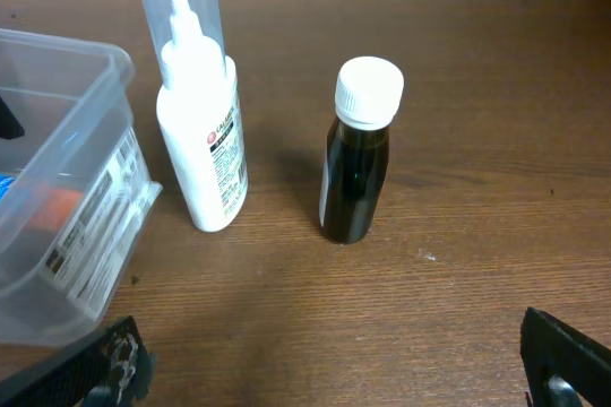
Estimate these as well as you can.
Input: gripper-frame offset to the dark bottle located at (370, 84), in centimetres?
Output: 2.4 centimetres to the right, then 5.1 centimetres up, then 9.8 centimetres forward
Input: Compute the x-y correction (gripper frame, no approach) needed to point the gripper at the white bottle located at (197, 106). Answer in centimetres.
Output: 5.5 centimetres to the left, then 4.1 centimetres up
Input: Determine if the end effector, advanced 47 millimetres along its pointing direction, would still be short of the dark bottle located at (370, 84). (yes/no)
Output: yes
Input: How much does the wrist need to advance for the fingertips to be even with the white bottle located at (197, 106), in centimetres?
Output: 9.8 centimetres
